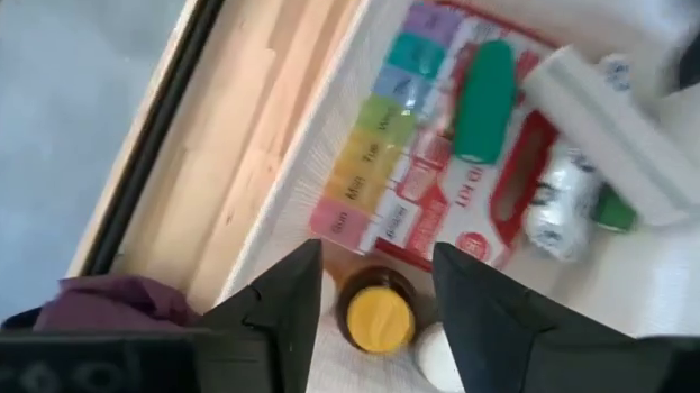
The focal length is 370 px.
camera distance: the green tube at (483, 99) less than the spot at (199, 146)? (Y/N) Y.
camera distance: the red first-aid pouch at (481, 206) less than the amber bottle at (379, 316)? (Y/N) N.
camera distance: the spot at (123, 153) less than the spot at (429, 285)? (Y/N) N.
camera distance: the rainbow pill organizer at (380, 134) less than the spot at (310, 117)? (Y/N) N.
